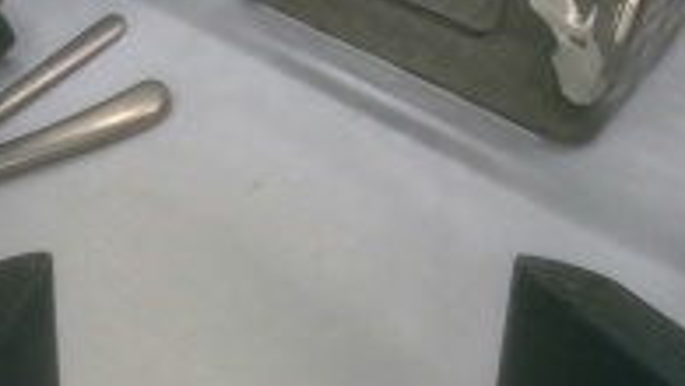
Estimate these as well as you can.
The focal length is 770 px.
the spot at pixel x=110, y=57/the spot at pixel x=247, y=293 closer to camera - The spot at pixel x=247, y=293
estimated depth of the spot at pixel x=254, y=47 - 298 mm
the spot at pixel x=465, y=285 distance from viewpoint - 234 mm
distance from camera to the spot at pixel x=163, y=205 - 255 mm
more distant of the spot at pixel x=324, y=236 / the spot at pixel x=82, y=110 - The spot at pixel x=82, y=110
Distance (the spot at pixel x=110, y=57, the spot at pixel x=163, y=205) - 80 mm
